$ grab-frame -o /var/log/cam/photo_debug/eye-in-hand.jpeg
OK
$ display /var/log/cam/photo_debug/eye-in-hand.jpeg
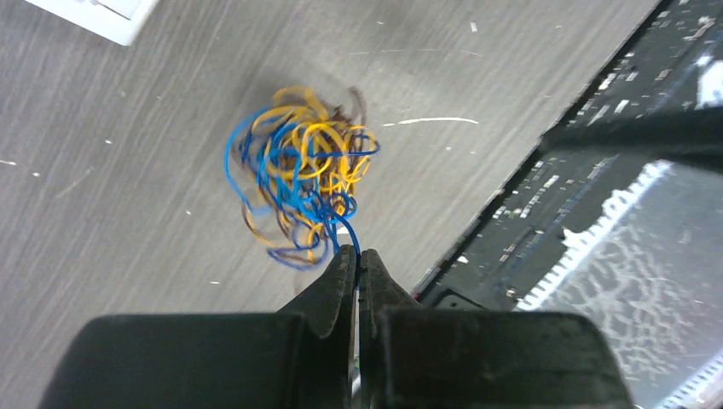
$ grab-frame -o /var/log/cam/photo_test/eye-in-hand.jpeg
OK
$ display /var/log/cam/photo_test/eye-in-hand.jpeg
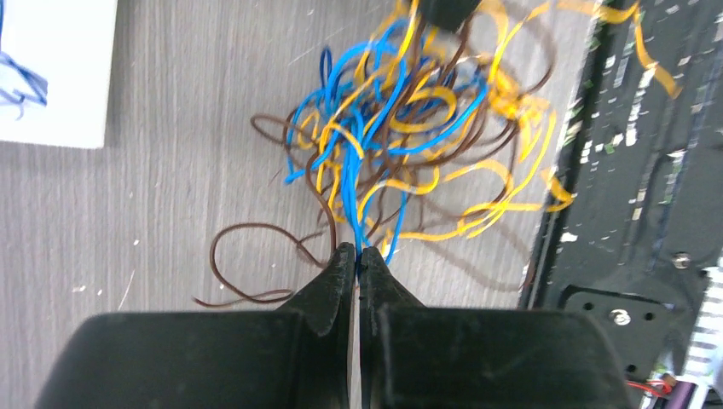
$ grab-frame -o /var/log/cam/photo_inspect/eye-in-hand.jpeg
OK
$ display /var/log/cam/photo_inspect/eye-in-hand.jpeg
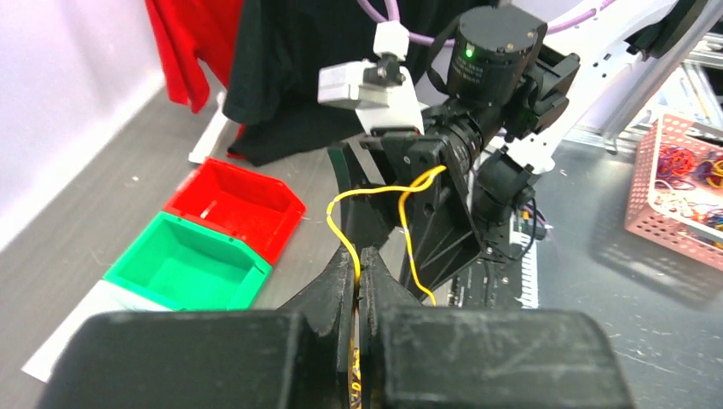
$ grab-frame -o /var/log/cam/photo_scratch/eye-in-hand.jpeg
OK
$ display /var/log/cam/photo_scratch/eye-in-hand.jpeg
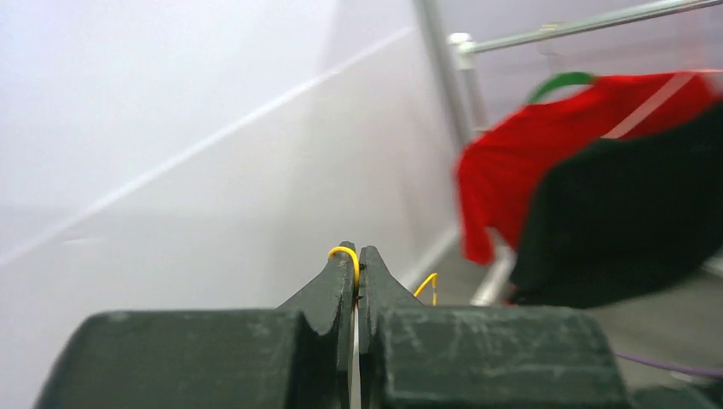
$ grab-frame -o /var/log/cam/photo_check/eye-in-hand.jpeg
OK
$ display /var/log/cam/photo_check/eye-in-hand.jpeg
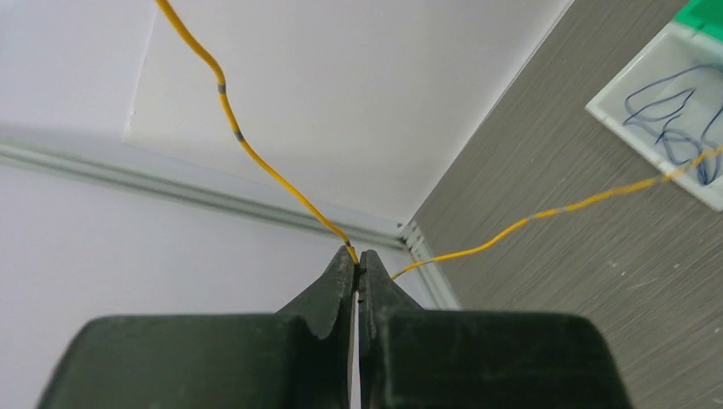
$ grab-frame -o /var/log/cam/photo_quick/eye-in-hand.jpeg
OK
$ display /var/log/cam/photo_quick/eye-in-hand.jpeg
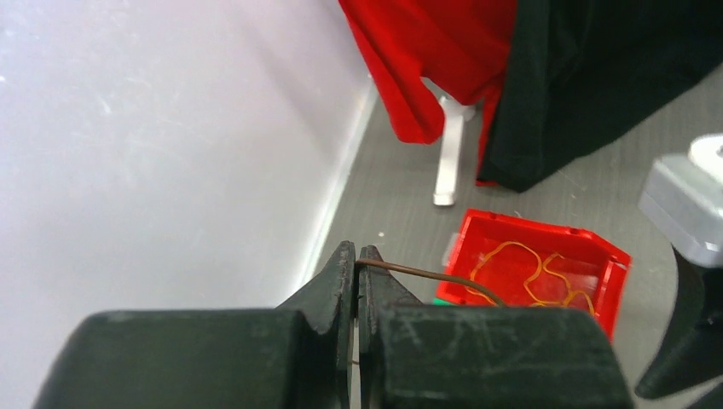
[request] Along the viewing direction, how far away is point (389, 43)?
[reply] 39.3 cm.
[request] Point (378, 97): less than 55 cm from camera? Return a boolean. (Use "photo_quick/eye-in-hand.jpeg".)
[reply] False
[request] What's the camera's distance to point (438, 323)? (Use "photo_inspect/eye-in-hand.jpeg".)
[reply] 3.4 cm.
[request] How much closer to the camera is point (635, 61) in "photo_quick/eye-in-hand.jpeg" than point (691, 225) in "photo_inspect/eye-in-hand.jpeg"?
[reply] 11.6 cm.
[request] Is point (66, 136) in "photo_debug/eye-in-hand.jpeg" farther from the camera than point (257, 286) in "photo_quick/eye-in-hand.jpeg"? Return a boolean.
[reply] False
